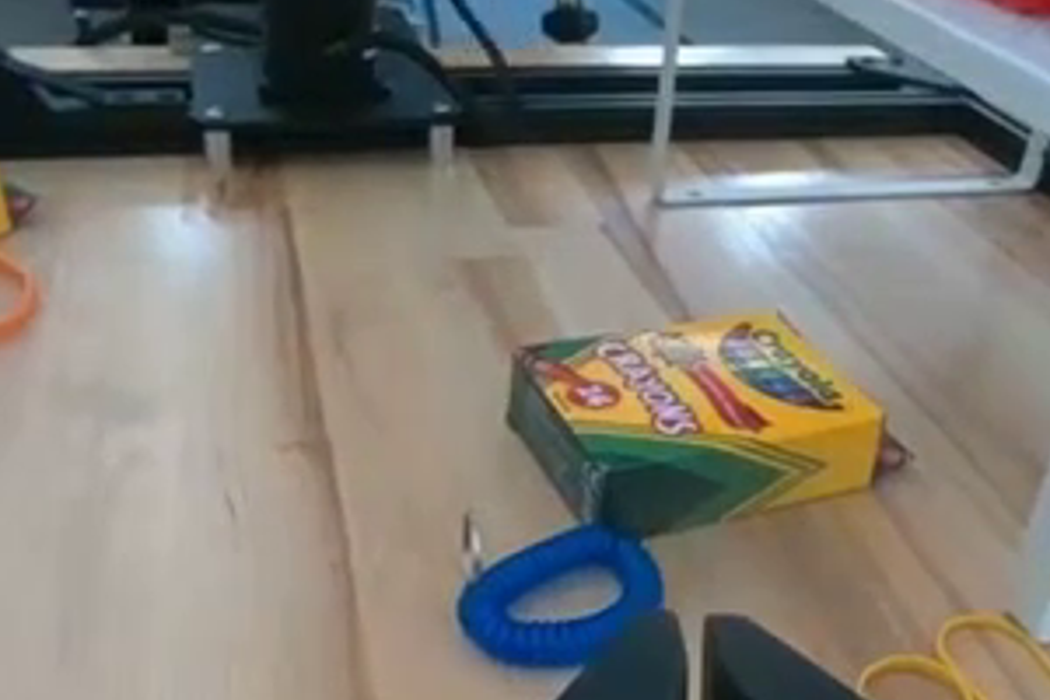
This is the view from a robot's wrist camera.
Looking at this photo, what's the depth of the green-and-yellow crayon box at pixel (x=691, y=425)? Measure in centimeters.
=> It's 33.6 cm away.
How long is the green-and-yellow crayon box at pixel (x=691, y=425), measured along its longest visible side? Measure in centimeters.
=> around 10.7 cm
